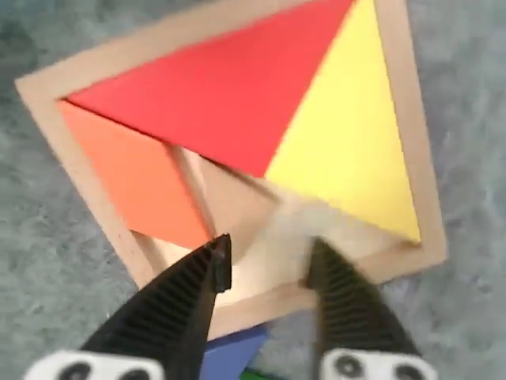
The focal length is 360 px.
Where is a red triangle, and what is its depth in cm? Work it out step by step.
Position in the image: (220, 98)
Opposite edges: (207, 41), (257, 175)
Span in pixels = sqrt((257 - 207)^2 + (175 - 41)^2) = 143 px
Actual span: about 4.6 cm
Distance = focal length * actual span / span in pixels = 360 * 4.6 / 143 = 11.6 cm
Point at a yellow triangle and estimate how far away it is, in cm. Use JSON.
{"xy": [340, 156], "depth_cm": 12.6}
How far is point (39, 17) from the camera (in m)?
0.115
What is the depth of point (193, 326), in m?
0.086
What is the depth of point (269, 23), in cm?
11.0
